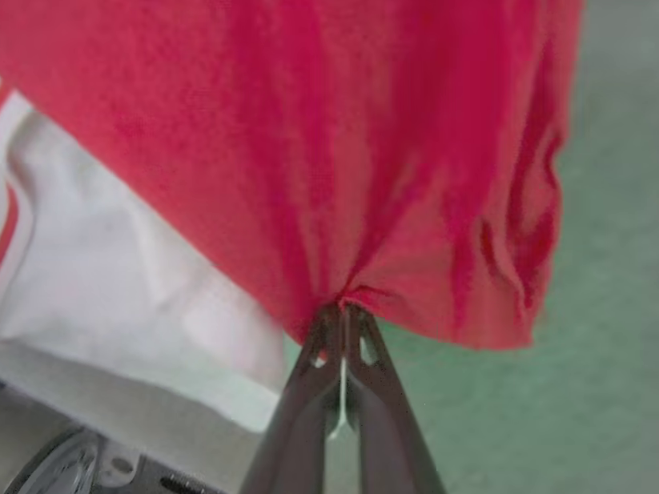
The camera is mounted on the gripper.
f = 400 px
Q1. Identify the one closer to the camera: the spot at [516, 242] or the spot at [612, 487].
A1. The spot at [516, 242].

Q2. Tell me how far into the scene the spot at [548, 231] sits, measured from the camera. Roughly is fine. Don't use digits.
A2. Nine centimetres.

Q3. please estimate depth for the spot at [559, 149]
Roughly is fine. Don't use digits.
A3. Eight centimetres.

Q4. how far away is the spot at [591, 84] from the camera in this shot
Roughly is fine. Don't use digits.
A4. Eight centimetres.

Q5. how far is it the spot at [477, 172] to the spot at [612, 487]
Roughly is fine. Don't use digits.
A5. Ten centimetres.

